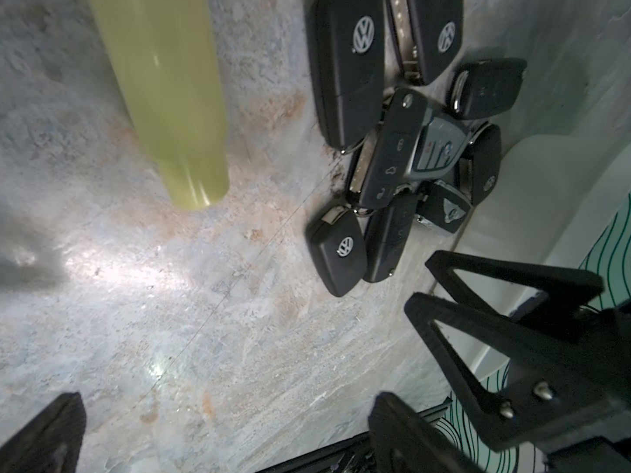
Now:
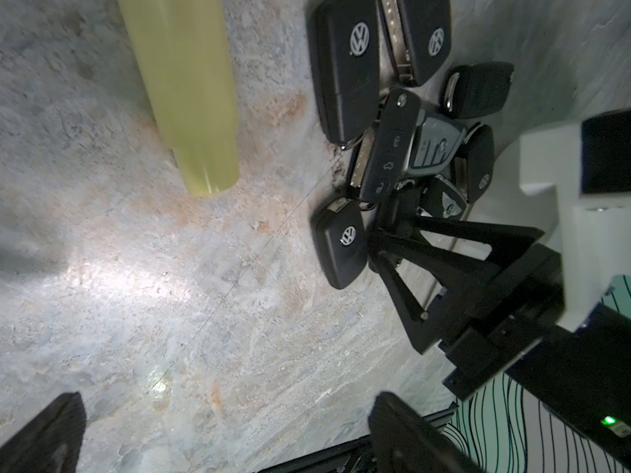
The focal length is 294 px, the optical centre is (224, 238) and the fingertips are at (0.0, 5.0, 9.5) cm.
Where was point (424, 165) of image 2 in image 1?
[428, 168]
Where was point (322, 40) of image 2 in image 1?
[323, 37]
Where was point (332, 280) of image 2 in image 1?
[330, 288]
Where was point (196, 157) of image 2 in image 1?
[180, 169]
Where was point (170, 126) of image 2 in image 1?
[150, 138]
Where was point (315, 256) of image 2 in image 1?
[311, 263]
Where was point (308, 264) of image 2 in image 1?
[304, 271]
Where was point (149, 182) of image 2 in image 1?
[131, 192]
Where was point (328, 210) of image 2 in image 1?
[323, 221]
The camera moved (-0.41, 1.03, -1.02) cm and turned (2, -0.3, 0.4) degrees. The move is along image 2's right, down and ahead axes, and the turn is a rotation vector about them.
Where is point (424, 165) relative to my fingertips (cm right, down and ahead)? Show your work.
Match in image 1: (428, 168)
Lens distortion: small
Corrected for the turn = (428, 168) rotated by (-2, 0.3, -0.4) degrees = (428, 177)
Shift in y = 177 - 165 = 12 px
Pixels from centre = 177 - 238 = -61 px
Depth = (focal length * move down - pixels from centre * move ahead) / shift = (294 * 1.03 - (-61) * (-1.02)) / 12 = (302.82 - 62.22) / 12 = 240.6 / 12 = 20.1 cm
Right of the camera ~ 13.7 cm
Down from the camera ~ -4.7 cm
From the fingertips = (right, down, depth) - fingertips = (13.7, -4.7, 20.1) - (0.0, 5.0, 9.5) = (13.7, -9.7, 10.6) cm
Between the fingers? no
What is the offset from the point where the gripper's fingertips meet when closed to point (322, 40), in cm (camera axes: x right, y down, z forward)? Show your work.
Match in image 1: (323, 37)
Lens distortion: small, but non-square pixels can throw off triangulation
Estimated depth ~ 13.1 cm
Right of the camera ~ 4.4 cm
Down from the camera ~ -8.3 cm
From the fingertips = (right, down, depth) - fingertips = (4.4, -8.3, 13.1) - (0.0, 5.0, 9.5) = (4.4, -13.3, 3.6) cm
Between the fingers? no
